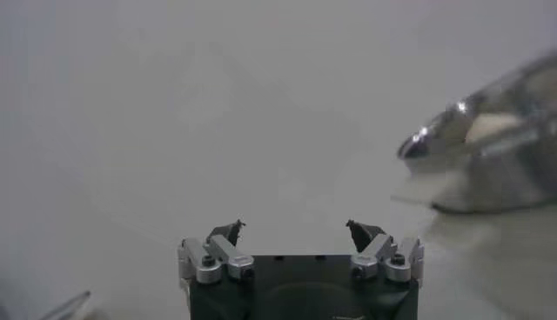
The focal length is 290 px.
(1) camera to the point at column 157, row 136 distance pls
Solution: 58.4 cm
(2) Quick one: depth of the point at column 389, row 55?
Solution: 61.1 cm
(3) How far is the point at column 157, row 136 away from the point at column 44, row 25?
Solution: 29.4 cm
(4) distance from camera to the point at column 445, row 171?
Solution: 27.4 cm
